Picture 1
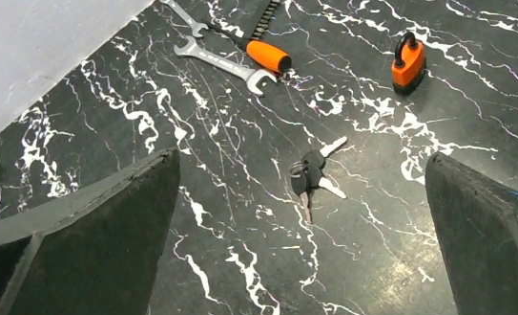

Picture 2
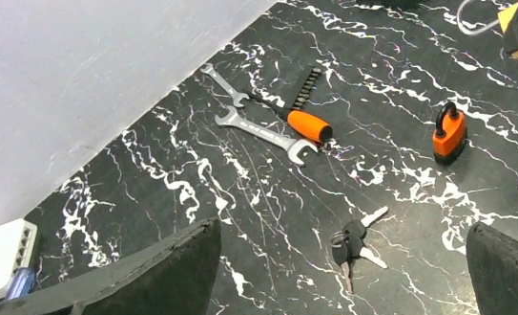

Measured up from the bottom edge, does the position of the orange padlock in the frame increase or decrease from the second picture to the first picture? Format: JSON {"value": "increase"}
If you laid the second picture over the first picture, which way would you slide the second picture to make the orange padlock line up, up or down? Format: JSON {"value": "up"}
